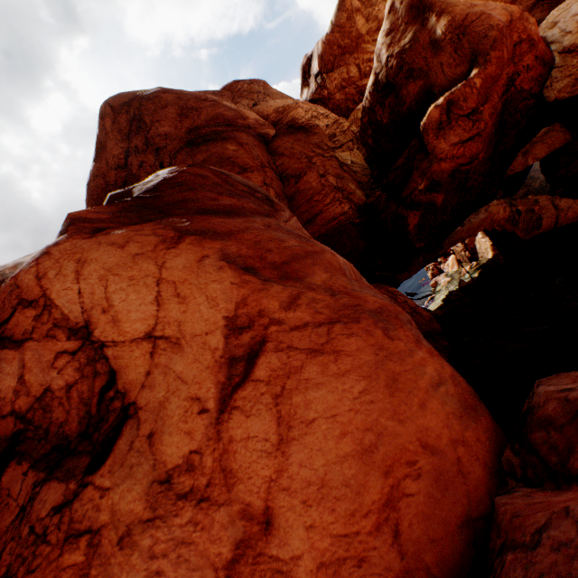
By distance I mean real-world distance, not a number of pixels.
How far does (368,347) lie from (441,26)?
17691mm

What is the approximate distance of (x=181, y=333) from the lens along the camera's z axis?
23.8ft

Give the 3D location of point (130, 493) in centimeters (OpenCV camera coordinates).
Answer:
(-296, 382, 540)

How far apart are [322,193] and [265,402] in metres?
18.2

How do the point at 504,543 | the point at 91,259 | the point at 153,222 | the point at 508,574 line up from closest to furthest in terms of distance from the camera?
the point at 508,574, the point at 504,543, the point at 91,259, the point at 153,222

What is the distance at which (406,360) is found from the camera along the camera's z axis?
770 cm

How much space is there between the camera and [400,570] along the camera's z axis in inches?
207

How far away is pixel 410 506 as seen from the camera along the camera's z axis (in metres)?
5.92

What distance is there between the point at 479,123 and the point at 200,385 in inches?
712

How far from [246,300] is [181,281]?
73.1 inches

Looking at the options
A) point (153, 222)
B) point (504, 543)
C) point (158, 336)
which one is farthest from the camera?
point (153, 222)

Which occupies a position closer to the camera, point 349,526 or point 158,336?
point 349,526

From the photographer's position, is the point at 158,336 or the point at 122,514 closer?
the point at 122,514

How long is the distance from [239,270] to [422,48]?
685 inches

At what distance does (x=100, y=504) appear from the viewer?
5.39m

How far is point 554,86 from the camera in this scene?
17.0 m

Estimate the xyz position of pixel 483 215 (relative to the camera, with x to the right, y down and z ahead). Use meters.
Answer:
(12.84, -4.85, 19.06)

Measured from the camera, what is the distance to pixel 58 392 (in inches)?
273

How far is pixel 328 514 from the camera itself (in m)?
5.43

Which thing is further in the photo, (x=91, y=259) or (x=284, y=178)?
(x=284, y=178)

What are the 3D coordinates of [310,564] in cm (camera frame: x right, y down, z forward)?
(37, 478, 502)

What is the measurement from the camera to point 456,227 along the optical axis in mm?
20203

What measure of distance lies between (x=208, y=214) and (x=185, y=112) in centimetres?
1679
